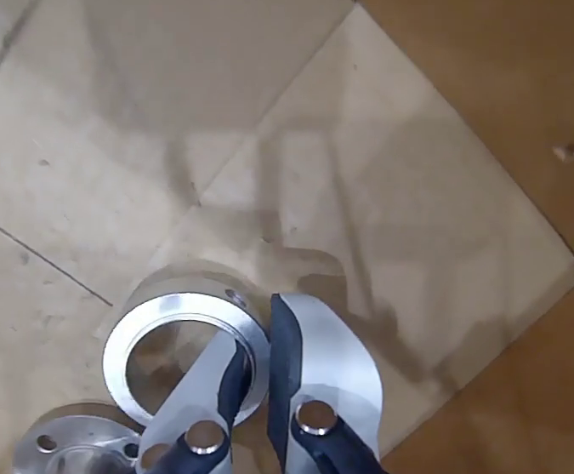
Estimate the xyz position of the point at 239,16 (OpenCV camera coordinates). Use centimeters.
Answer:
(-1.4, -6.2, 12.8)

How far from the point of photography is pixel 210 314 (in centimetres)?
12.1

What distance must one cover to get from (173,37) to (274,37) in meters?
0.029

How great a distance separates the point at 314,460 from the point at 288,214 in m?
0.085

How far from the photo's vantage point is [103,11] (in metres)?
0.123

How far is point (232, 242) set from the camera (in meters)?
0.140

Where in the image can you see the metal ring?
(183, 356)

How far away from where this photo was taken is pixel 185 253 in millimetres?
138

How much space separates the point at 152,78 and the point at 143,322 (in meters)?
0.073

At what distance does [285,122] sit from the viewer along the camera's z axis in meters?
0.135

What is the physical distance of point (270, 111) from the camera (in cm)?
13.4

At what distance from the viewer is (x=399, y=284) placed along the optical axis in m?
0.149

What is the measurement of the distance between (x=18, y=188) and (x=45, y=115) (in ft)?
0.079

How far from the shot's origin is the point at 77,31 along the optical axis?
0.123 metres

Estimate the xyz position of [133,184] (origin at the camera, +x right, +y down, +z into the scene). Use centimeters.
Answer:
(-4.9, -1.5, 13.3)
